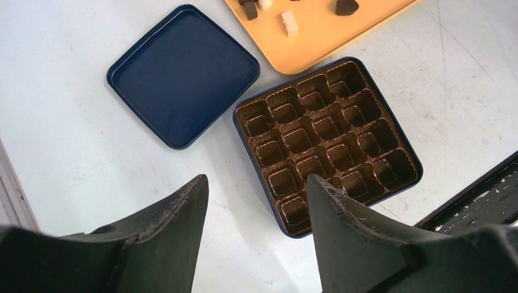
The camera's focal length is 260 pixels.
### If the gripper stays where it is, which is farther from its fingertips, the brown gridded insert at pixel (x=319, y=128) or the tray at pixel (x=186, y=56)?
The tray

### Given that the tray at pixel (x=186, y=56) won't move, must the yellow board at pixel (x=328, y=30) go left or right to reach it?
Left

### Which way does the brown gridded insert at pixel (x=319, y=128) have to go in the picture to reach the yellow board at pixel (x=328, y=30)? Up or down?
Up

